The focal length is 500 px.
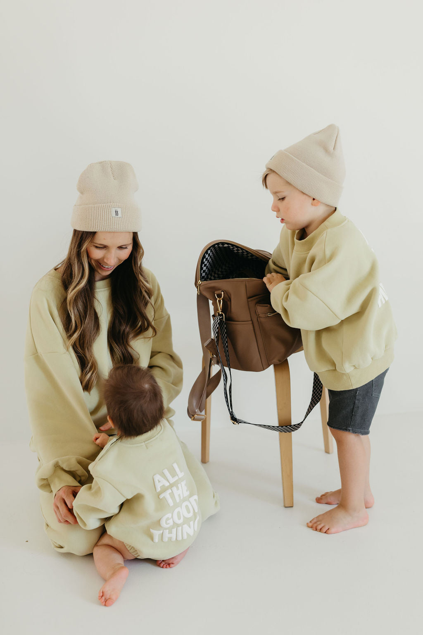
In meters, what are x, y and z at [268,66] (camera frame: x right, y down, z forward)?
(0.21, -0.93, 1.88)

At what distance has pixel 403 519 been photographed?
1.49m

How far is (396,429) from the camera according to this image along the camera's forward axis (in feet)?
6.84

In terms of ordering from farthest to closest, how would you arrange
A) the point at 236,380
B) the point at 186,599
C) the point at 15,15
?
1. the point at 236,380
2. the point at 15,15
3. the point at 186,599

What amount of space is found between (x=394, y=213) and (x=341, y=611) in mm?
1518

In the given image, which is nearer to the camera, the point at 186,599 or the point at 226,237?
the point at 186,599

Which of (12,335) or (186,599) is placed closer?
(186,599)

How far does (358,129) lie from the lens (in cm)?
199

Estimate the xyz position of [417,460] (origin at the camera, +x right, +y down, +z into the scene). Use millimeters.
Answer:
(745, 519, 1829)

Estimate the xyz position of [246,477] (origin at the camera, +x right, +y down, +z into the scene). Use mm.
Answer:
(122, 560, 1770)

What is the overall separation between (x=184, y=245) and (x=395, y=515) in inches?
46.3

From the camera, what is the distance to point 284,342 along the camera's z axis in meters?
1.51

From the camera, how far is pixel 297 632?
1090 mm

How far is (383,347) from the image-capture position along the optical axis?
138 cm

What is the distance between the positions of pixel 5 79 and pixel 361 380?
1524 mm

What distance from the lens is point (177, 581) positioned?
4.11ft

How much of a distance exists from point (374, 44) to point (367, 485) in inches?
64.2

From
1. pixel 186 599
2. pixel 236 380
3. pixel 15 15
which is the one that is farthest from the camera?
pixel 236 380

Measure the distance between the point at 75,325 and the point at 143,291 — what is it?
227 millimetres

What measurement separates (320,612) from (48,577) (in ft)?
2.20

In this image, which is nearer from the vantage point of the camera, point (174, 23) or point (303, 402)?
point (174, 23)

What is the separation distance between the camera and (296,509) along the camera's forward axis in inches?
61.6

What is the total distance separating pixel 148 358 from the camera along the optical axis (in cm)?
161
